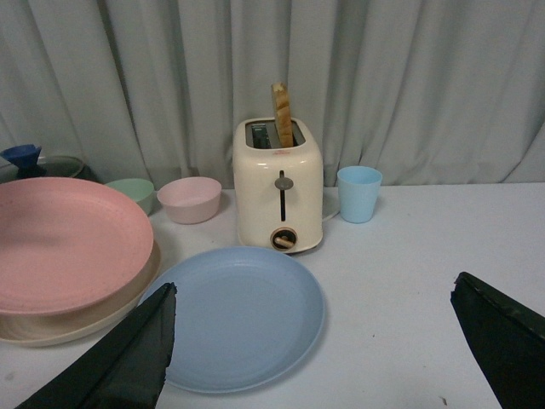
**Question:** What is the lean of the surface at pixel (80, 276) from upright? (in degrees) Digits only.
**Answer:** 79

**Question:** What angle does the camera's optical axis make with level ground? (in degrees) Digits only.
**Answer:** 30

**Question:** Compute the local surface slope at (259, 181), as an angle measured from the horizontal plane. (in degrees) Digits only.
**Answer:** 83

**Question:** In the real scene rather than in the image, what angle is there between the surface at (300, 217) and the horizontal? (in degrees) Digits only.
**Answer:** 86

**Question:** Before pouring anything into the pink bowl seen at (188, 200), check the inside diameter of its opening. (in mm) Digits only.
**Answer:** 108

